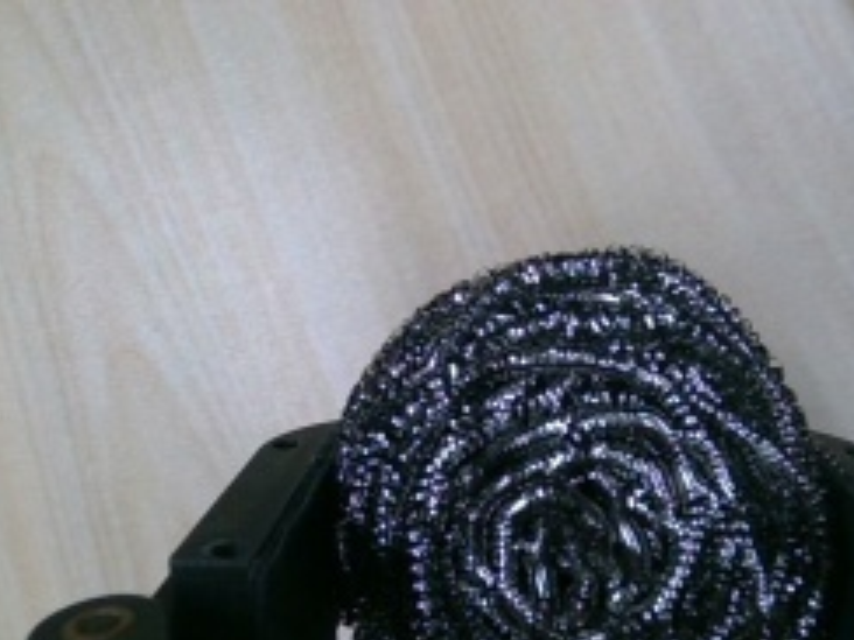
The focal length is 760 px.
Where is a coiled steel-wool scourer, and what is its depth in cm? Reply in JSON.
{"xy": [586, 526], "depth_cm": 6.6}
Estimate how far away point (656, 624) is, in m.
0.066
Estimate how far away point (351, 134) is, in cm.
14.4
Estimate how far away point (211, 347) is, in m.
0.146
